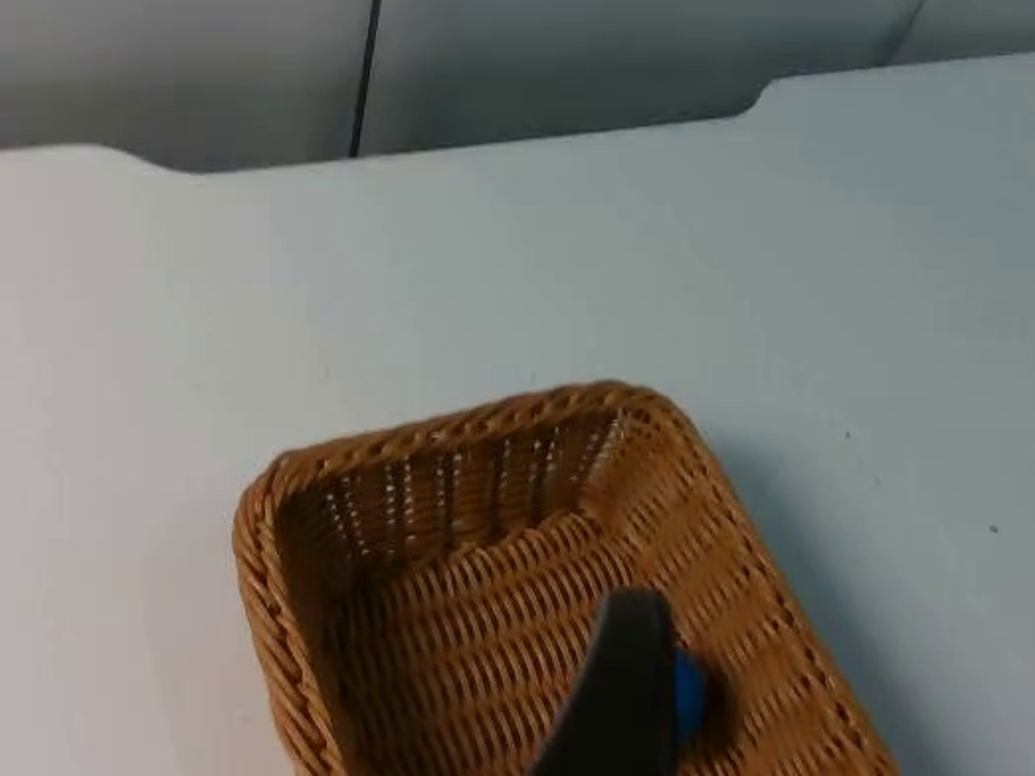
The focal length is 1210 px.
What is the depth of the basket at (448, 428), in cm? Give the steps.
Actual size ~ 20.5 cm
Edges: (238, 579), (782, 579)
Size in pixels = 782 - 238 = 544 px
Depth = focal length * actual size / size in pixels = 1210 * 20.5 / 544 = 45.6 cm
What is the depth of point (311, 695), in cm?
40.3
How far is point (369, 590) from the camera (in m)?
0.491
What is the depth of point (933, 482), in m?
0.622
